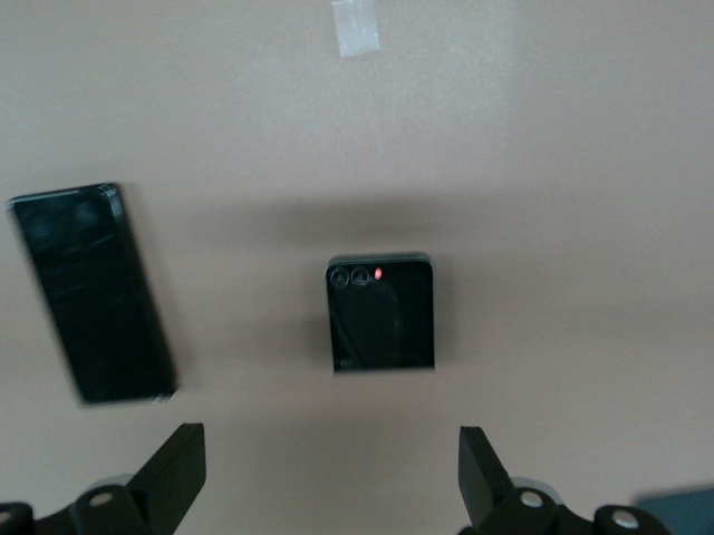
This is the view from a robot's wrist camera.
**Question:** Checking: how far is the long slim black slab located at (92, 294) from my camera right now in centimeters? Round it.
**Answer:** About 30 centimetres.

**Question:** Checking: how far is pixel (216, 333) from my camera right now in centimeters? Round it.
**Answer:** About 31 centimetres.

**Question:** Checking: how far is pixel (591, 337) from my camera right now in centimeters? Round it.
**Answer:** About 31 centimetres.

**Question:** Checking: how far is the tape scrap located at (357, 26) from my camera right now in centimeters? Round it.
**Answer:** About 25 centimetres.

**Question:** Checking: how far is pixel (505, 411) from my camera right now in centimeters? Round it.
**Answer:** About 33 centimetres.

